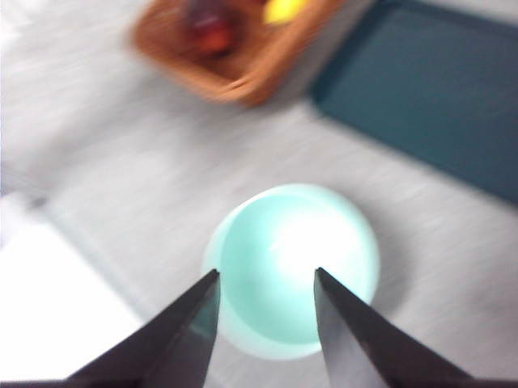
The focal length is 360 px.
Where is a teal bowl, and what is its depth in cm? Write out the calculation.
Location: (292, 267)
Endpoints: (220, 333), (354, 206)
Size in the image = √((354 - 220)² + (333 - 206)²) = 185 px
Physical size ≈ 15.7 cm
Distance = focal length × physical size / size in the image = 360 × 15.7 / 185 = 30.6 cm
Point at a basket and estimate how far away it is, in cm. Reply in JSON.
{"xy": [234, 41], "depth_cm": 41.3}
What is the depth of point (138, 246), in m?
0.368
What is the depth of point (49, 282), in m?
0.389
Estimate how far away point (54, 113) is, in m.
0.493
